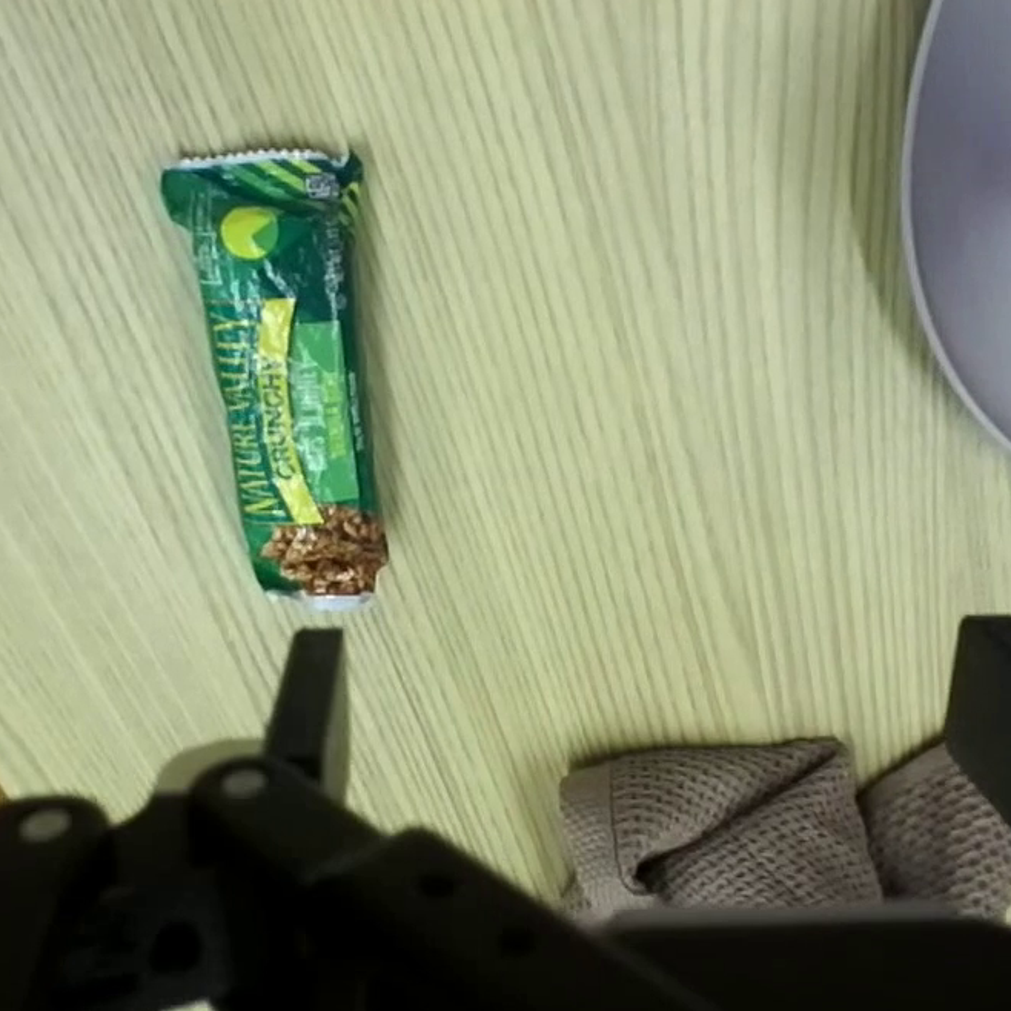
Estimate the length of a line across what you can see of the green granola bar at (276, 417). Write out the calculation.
True size ≈ 12.7 cm
Edges: (260, 153), (288, 594)
Apparent size = √((288 − 260)² + (594 − 153)²) = 442 px
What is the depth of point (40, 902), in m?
0.10
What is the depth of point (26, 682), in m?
0.38
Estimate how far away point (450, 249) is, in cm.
30.9
